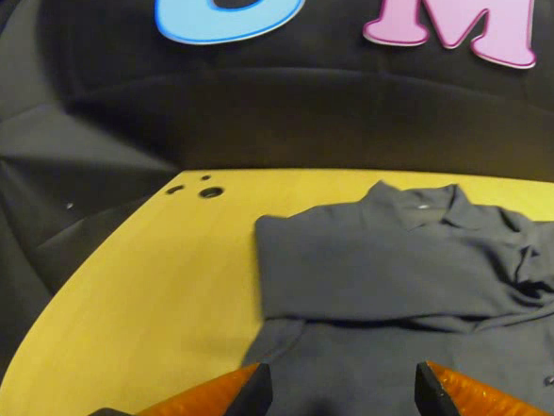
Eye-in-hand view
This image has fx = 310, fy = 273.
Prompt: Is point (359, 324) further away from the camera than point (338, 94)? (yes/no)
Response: no

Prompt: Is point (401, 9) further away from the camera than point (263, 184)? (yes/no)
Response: no

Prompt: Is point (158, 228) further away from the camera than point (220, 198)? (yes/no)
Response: no

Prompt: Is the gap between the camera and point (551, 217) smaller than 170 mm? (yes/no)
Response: no

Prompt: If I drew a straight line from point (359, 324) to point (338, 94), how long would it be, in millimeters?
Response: Estimated: 480 mm.

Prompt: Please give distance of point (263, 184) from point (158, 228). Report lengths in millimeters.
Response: Approximately 243 mm.

